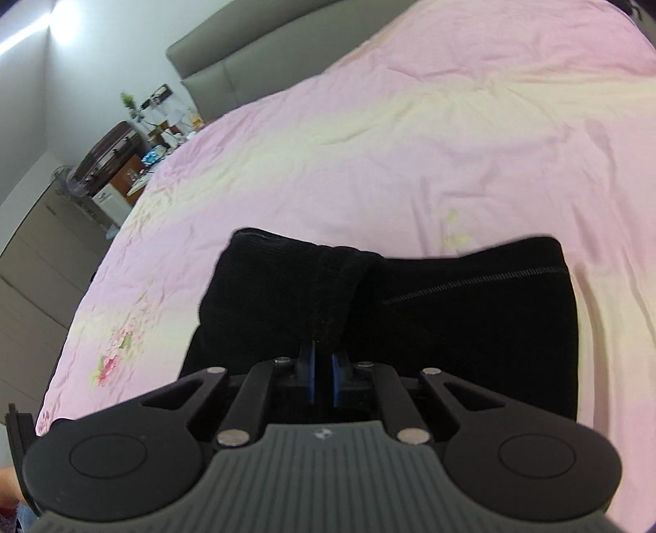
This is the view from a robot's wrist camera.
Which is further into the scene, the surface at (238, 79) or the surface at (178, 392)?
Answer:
The more distant is the surface at (238, 79).
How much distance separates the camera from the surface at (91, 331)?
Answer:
Looks like 0.620 m.
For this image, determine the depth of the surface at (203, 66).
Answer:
1.118 m, roughly.
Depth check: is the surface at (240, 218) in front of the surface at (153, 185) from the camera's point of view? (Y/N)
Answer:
Y
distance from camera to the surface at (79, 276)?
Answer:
Roughly 2.233 m.
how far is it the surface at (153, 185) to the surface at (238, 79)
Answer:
Estimated: 0.598 m.
